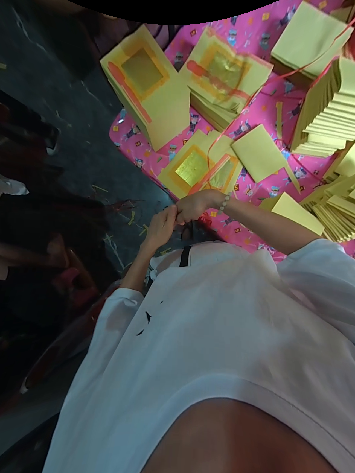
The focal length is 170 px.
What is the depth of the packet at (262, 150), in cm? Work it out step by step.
Opposite edges: (246, 133), (273, 174)
Physical size ≈ 16.9 cm
Size in pixels = √((273 − 246)² + (174 − 133)²) = 49 px
Depth = focal length × physical size / size in pixels = 170 × 16.9 / 49 = 58.6 cm
